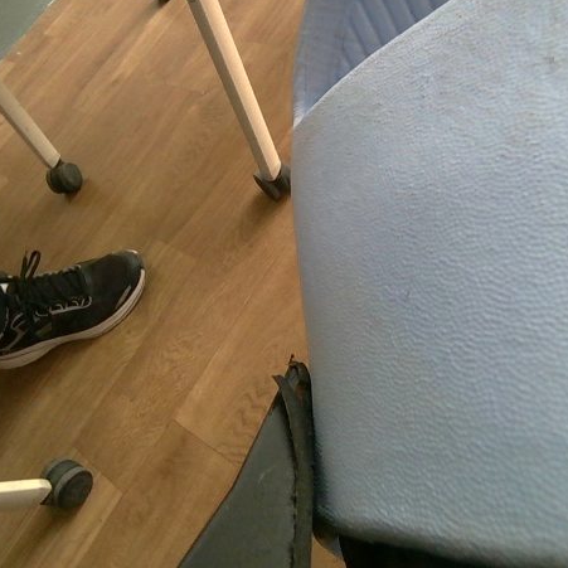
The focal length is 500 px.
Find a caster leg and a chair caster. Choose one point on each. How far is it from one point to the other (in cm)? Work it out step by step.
Caster leg: at (64, 178), depth ≈ 86.3 cm
Chair caster: at (69, 480), depth ≈ 60.2 cm
Offset across the image ≈ 42.9 cm
Depth offset = 86.3 - 60.2 = 26.1 cm
Straight-line distance = √(offset across the image² + depth offset²) = √(42.9² + 26.1²) = 50.2 cm
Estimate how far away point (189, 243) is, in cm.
75.4
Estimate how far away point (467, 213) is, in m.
0.060
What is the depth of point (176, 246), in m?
0.761
